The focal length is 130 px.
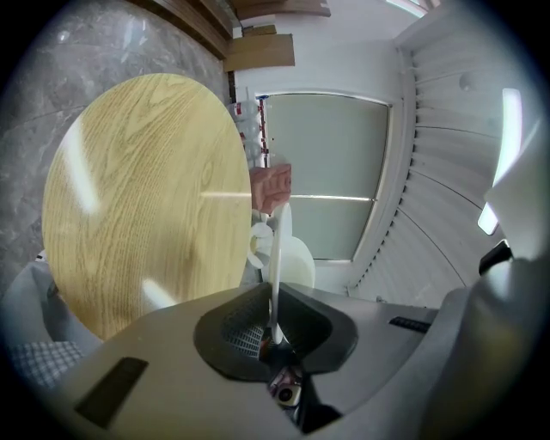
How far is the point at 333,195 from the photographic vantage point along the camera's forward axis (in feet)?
7.230

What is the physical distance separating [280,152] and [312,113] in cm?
78.3

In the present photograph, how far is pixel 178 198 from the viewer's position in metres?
0.174

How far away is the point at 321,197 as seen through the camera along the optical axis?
7.376 feet

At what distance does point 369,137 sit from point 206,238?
2598 mm

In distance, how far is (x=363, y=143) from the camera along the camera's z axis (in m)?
1.677

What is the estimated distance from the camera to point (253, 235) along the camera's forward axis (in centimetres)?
223.7

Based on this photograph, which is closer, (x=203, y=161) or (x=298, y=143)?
(x=203, y=161)

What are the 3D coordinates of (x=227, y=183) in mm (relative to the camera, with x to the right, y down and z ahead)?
(-122, -100, 335)

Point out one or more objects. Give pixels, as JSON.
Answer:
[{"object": "table", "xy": [147, 198]}]

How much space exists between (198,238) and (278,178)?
1916 millimetres

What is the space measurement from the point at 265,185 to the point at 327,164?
108.1 centimetres

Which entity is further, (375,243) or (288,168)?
(375,243)

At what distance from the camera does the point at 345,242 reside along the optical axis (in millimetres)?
2694

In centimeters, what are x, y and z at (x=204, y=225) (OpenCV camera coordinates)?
(-13.7, 1.1, 24.7)

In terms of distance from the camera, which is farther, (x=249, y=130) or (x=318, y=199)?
(x=318, y=199)

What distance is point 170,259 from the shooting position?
0.159 m

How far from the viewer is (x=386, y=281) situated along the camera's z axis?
1.954 metres
